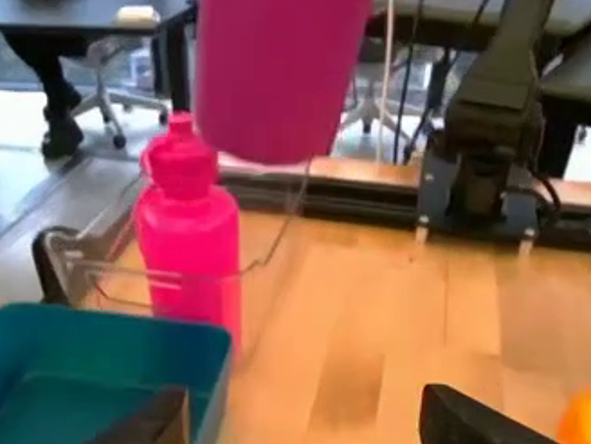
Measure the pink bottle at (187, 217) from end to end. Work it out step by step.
Actual size ~ 14.2 cm
Opposite edges: (184, 112), (190, 320)
Size in pixels = sqrt((190 - 184)**2 + (320 - 112)**2) = 208 px
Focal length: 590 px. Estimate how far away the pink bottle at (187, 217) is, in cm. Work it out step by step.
Depth = focal length * actual size / size in pixels = 590 * 14.2 / 208 = 40.3 cm
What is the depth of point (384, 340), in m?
0.500
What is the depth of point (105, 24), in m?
1.798
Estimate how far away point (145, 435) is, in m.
0.083
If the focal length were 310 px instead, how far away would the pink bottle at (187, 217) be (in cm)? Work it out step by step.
Depth = focal length * actual size / size in pixels = 310 * 14.2 / 208 = 21.2 cm
